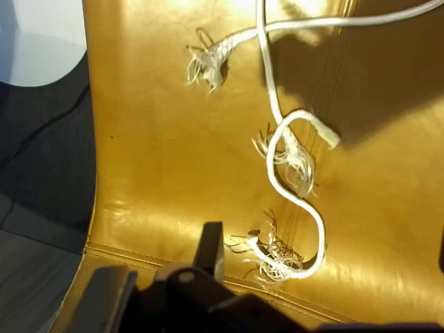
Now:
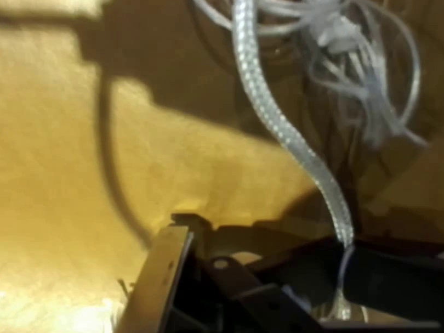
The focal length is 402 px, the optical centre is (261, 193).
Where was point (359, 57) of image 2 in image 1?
[305, 168]
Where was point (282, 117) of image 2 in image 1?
[279, 185]
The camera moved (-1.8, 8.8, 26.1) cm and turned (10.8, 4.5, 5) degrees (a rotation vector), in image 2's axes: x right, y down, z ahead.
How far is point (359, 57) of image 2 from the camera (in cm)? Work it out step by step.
In image 1: (305, 168)
Lens distortion: small
With the camera's turn undone = (305, 168) rotated by (-10.8, -4.5, -5) degrees = (274, 242)
Disparity in y = 242 - 57 = 185 px
Pixels from centre = 242 - 193 = 49 px
Depth = (focal length * move down - pixels from centre * move ahead) / disparity = (402 * 8.8 - 49 * 26.1) / 185 = (3537.6 - 1278.9) / 185 = 2258.7 / 185 = 12.2 cm
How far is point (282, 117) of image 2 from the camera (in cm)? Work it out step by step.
In image 1: (279, 185)
Lens distortion: small
With the camera's turn undone = (279, 185) rotated by (-10.8, -4.5, -5) degrees = (250, 261)
Disparity in y = 261 - 117 = 144 px
Pixels from centre = 261 - 193 = 68 px
Depth = (focal length * move down - pixels from centre * move ahead) / disparity = (402 * 8.8 - 68 * 26.1) / 144 = (3537.6 - 1774.8) / 144 = 1762.8 / 144 = 12.2 cm
